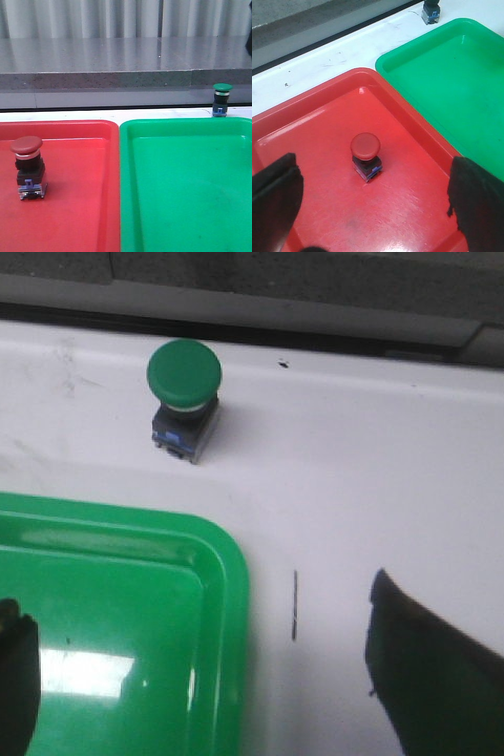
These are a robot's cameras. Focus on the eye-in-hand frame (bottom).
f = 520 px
What's the along-axis gap between the gripper tips and the green tray at pixel 230,566? -> 143mm
Sideways move to line up with the green tray at pixel 230,566, please. -> right by 18mm
